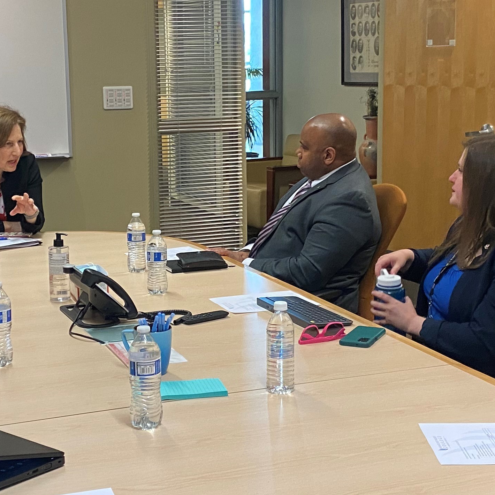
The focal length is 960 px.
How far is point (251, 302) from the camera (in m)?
2.89
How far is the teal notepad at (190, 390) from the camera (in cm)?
207.0
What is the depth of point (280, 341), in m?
2.09
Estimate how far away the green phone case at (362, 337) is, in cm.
246.5
